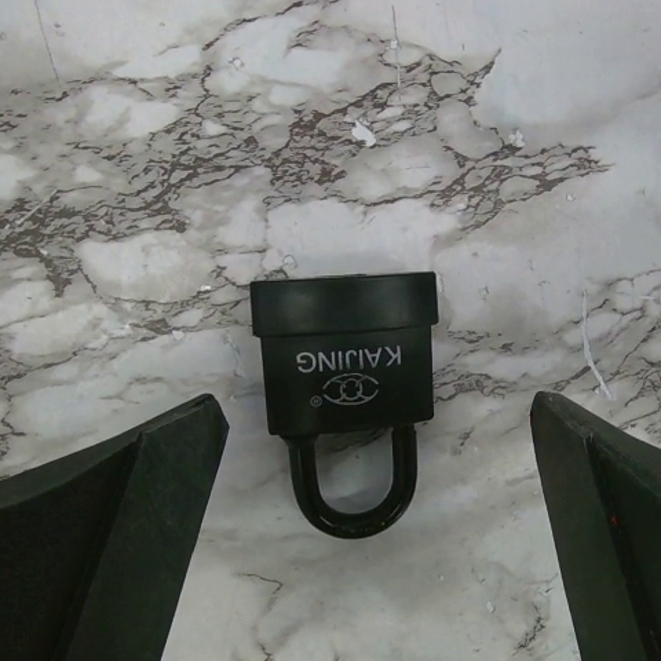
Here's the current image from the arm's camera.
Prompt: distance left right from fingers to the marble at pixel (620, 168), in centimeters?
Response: 9.0 centimeters to the right

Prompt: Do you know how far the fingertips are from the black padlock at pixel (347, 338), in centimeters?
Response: ~2.3 centimeters

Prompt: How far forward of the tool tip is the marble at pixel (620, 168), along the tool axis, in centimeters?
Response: ~9.6 centimeters

